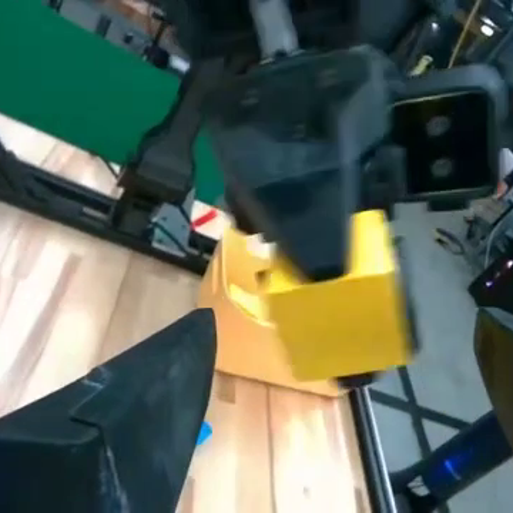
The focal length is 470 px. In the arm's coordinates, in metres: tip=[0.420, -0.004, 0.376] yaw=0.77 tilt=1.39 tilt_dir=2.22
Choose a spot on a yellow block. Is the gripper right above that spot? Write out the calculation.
Yellow block: pixel (337, 302)
Spot straight below the gripper: (358, 332)
Error right in the image ~ -0.008 m
Error up in the image ~ 0.002 m
Image right, in the arm's axes = (cos(yaw), sin(yaw)) = (cos(0.77), sin(0.77)) = (0.718, 0.696)
Image up, in the arm's axes = (-sin(yaw), cos(yaw)) = (-0.696, 0.718)
Move = error right * image right + error up * image up = -0.008 * (0.718, 0.696) + 0.002 * (-0.696, 0.718) = (-0.007, -0.004) m
New position = tip + move = (0.420, -0.004) + (-0.007, -0.004) = (0.413, -0.008) m
Distance to move = sqrt((-0.007)**2 + (-0.004)**2) = 0.008 m
Lined up (within 0.02 m)? 0.008 < 0.02, so yes
